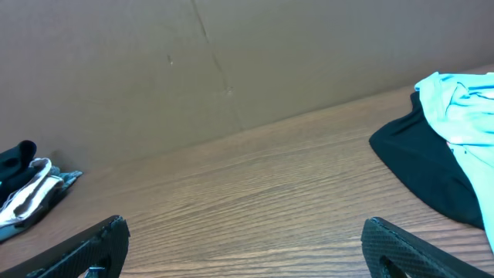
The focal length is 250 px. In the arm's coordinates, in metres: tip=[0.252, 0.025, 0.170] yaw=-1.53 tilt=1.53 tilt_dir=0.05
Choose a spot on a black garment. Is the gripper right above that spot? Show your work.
Black garment: pixel (412, 150)
Going straight down, the gripper lands: below the picture
Offset right in the picture ≈ 0.193 m
Offset up in the picture ≈ 0.242 m
Picture right, in the arm's axes = (cos(yaw), sin(yaw)) = (cos(-1.53), sin(-1.53)) = (0.041, -0.999)
Picture up, in the arm's axes = (-sin(yaw), cos(yaw)) = (0.999, 0.041)
Move = offset right · picture right + offset up · picture up = 0.193 · (0.041, -0.999) + 0.242 · (0.999, 0.041) = (0.250, -0.183) m
Target = tip + move = (0.252, 0.025) + (0.250, -0.183) = (0.502, -0.158) m
Length of the move = √(0.250² + (-0.183)²) = 0.310 m
Lined up (within 0.02 m)? 0.310 ≥ 0.02, so no
